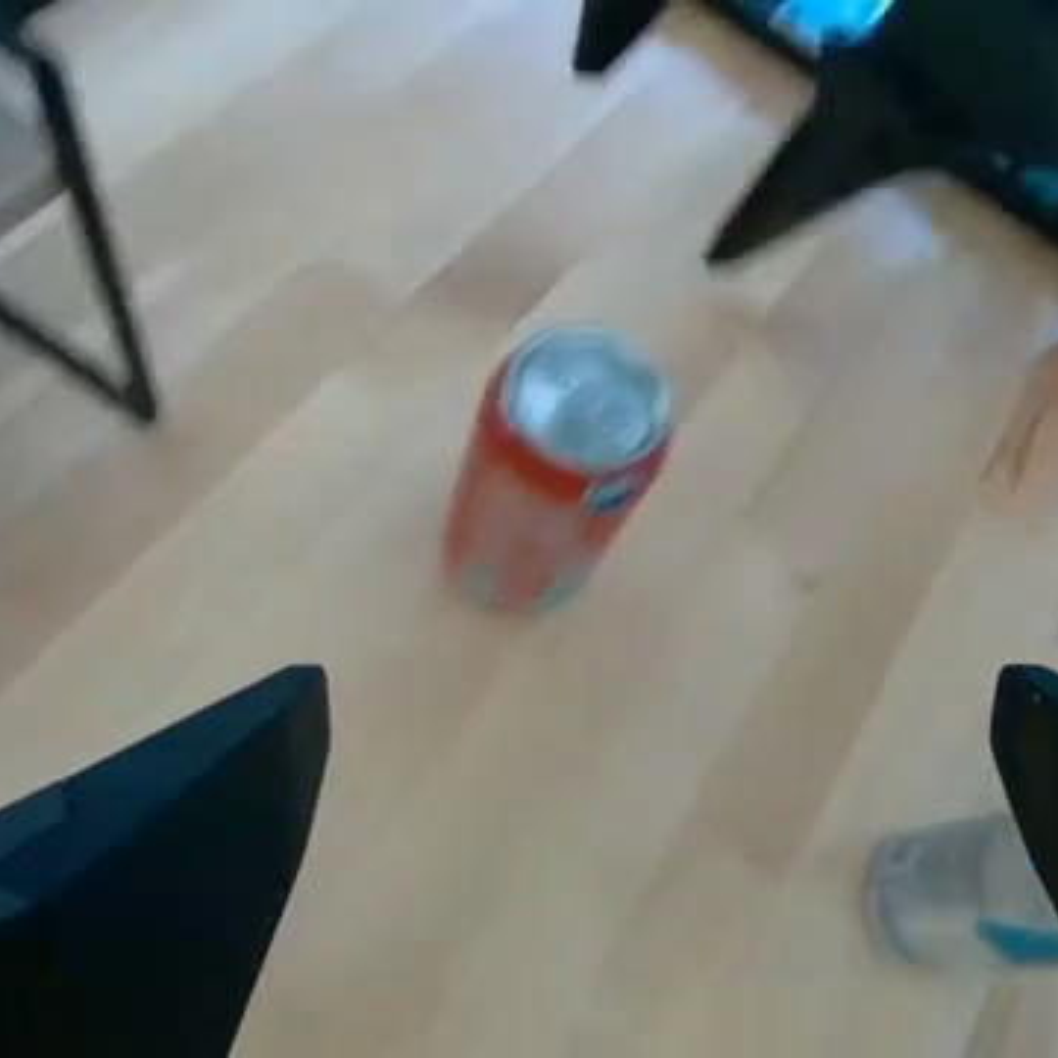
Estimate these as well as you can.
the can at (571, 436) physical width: 6.0 cm.
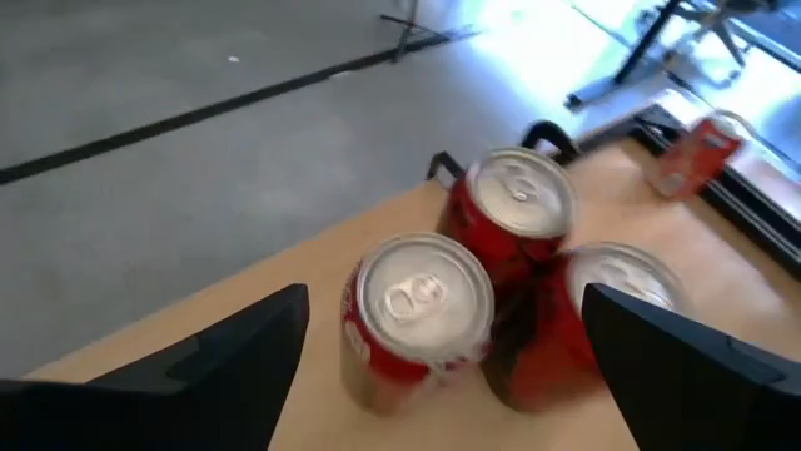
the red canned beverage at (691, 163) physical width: 6.4 cm.
